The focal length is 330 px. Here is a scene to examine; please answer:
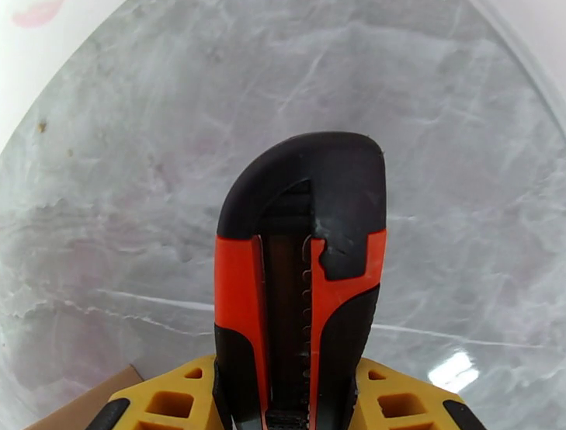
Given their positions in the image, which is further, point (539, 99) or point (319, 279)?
point (539, 99)

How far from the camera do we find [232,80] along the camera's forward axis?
0.652ft

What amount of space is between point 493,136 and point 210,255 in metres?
0.20

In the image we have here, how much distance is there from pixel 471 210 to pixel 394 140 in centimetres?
6.5

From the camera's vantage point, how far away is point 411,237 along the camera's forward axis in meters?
0.18

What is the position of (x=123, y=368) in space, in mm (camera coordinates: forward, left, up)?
(218, 129, -124)

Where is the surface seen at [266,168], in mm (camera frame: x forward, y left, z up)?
(65, 3, 9)

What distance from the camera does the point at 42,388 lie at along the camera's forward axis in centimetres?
24.5

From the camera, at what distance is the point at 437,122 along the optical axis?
17.7 centimetres

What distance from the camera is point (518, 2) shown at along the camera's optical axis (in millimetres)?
161

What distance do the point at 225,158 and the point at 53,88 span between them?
0.20 metres

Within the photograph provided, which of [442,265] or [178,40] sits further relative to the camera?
[178,40]

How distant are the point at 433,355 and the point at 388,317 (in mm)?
43

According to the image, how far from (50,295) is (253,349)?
0.865 ft

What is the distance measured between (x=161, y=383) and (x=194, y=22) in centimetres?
23.1

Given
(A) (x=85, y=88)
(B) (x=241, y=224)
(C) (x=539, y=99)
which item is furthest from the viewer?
(A) (x=85, y=88)

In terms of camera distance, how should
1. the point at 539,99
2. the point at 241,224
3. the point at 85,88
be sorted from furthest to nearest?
the point at 85,88 → the point at 539,99 → the point at 241,224

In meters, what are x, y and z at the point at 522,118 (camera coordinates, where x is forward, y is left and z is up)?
(0.165, -0.161, 0.064)

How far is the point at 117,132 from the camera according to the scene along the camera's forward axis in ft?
0.71

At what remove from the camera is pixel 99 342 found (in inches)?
8.73

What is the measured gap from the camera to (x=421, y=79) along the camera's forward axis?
0.18m

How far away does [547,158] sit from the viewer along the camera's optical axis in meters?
0.16

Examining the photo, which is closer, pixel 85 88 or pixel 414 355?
pixel 414 355
